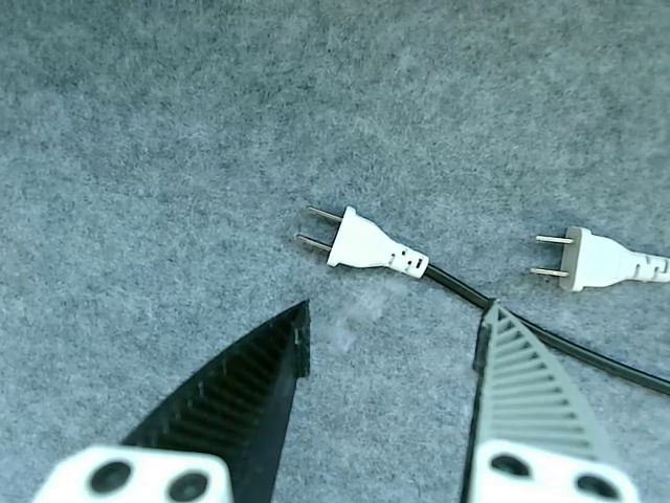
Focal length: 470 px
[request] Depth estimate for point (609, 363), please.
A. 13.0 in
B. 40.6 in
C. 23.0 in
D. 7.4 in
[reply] D
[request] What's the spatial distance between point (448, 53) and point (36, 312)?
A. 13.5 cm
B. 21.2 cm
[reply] B
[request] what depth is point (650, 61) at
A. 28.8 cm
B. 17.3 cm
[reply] B
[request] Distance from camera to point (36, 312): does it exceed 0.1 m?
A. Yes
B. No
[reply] A
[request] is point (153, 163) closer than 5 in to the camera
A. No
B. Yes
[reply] A
